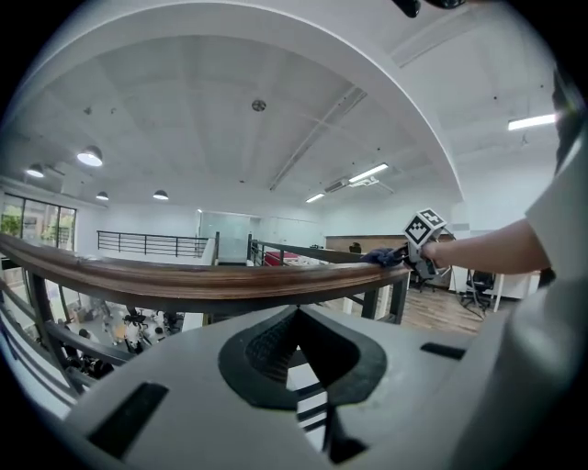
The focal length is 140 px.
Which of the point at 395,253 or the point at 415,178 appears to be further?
the point at 415,178

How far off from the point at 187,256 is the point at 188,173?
361.7 centimetres

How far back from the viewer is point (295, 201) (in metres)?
7.035

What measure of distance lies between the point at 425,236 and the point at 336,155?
13.179ft

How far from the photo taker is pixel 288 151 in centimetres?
369.5

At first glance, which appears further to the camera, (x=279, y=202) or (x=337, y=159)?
(x=279, y=202)

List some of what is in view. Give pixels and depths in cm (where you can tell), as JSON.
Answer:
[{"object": "handrail", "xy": [184, 277]}, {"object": "cloth", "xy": [383, 256], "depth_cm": 39.6}]

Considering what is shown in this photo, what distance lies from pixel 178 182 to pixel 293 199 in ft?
17.922

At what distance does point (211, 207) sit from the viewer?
5.648 m

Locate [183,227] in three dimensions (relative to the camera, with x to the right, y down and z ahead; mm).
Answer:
(-5200, -444, 5272)

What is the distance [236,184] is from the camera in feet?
19.146

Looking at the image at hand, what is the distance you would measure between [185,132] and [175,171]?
8.632ft

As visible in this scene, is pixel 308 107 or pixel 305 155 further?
pixel 305 155

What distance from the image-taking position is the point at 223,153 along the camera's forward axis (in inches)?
148.85

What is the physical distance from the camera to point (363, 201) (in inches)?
201.19

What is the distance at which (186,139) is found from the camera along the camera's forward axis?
9.152 ft

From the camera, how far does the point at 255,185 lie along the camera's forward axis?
623.2cm

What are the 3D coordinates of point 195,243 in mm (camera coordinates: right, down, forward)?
(-4558, 305, 5371)
